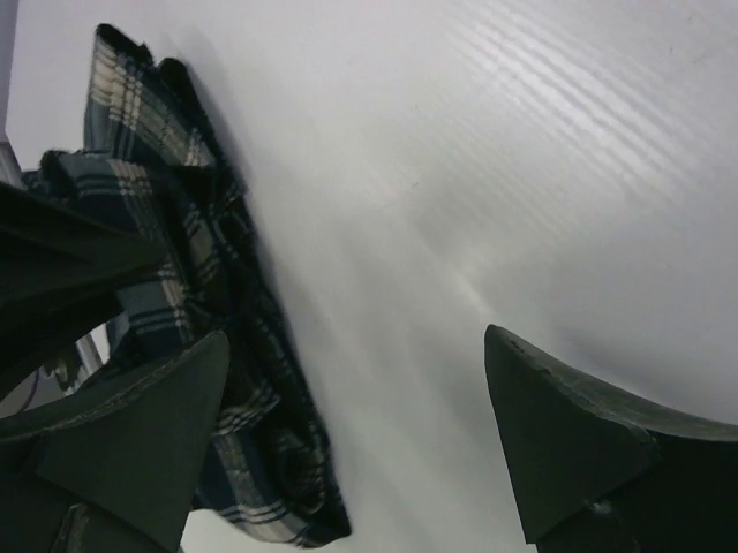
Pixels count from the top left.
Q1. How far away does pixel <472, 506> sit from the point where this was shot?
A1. 20.5cm

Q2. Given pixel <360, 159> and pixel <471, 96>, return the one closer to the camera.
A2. pixel <471, 96>

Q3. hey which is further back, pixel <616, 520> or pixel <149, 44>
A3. pixel <149, 44>

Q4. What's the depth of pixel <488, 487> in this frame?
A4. 19.9cm

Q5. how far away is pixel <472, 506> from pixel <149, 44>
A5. 38.5cm

